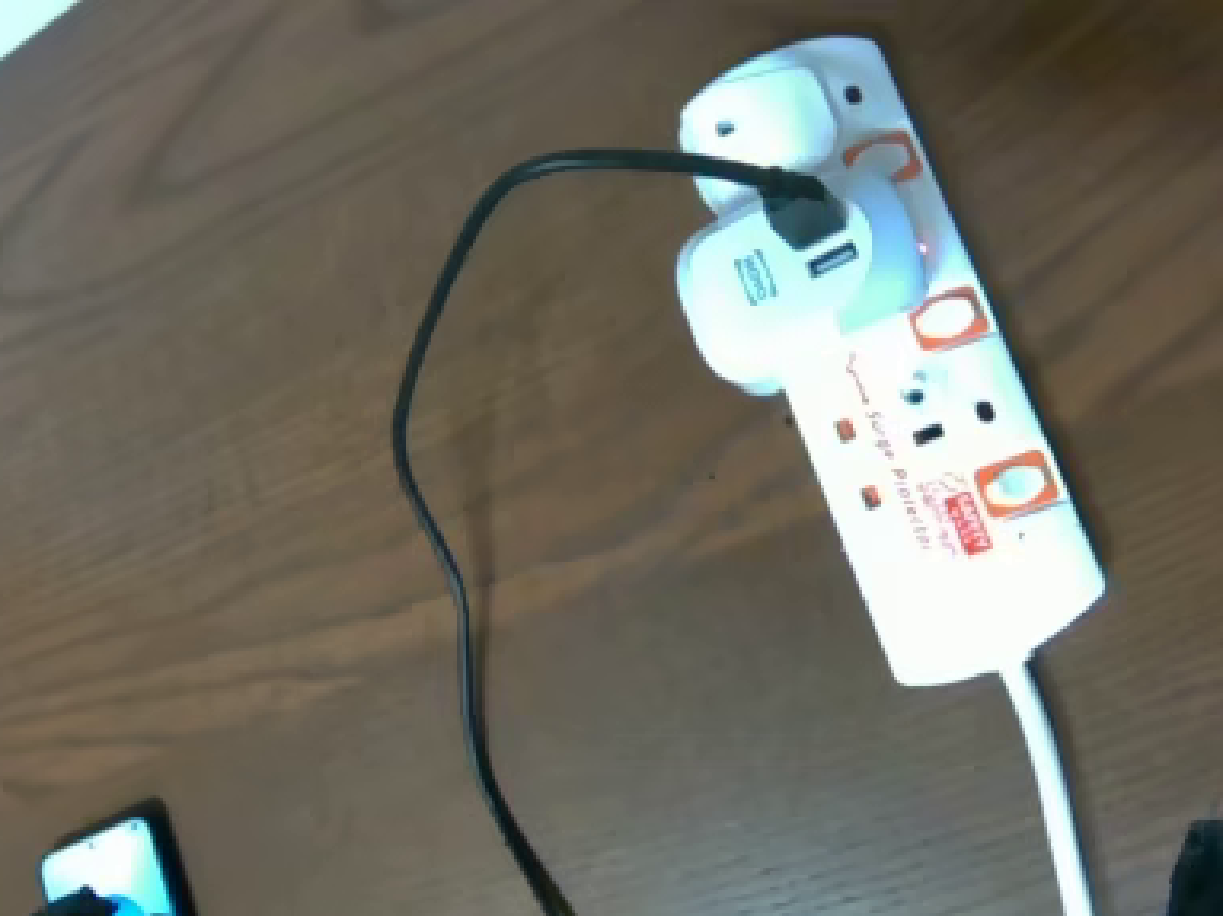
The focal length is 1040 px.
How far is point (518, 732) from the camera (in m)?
0.384
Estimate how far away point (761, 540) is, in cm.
35.2
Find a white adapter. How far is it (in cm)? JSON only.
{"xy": [847, 323], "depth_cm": 29.1}
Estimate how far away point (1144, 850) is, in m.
0.303
